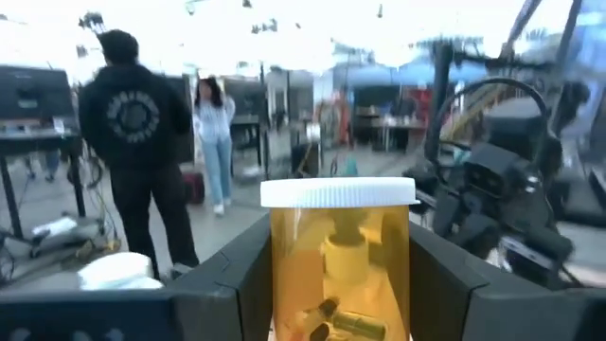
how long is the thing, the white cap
~4.5 cm
